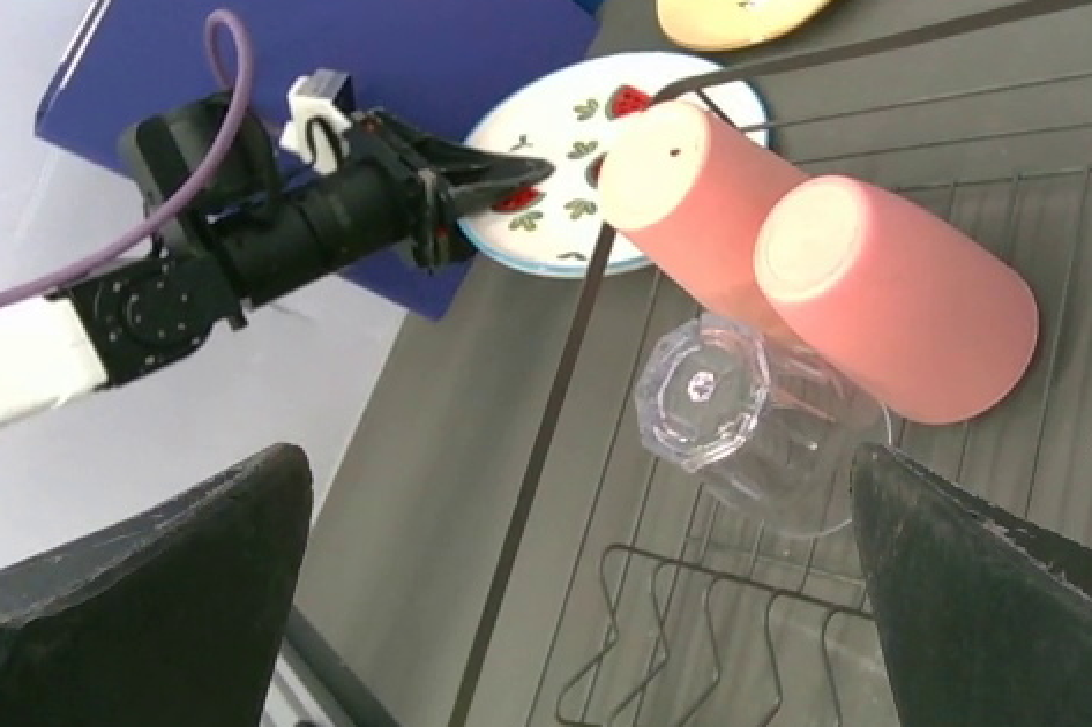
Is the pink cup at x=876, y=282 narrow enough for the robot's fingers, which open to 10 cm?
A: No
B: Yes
B
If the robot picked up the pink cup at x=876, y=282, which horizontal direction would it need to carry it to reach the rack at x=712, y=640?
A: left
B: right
A
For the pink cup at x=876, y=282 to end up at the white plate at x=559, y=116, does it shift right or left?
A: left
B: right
A
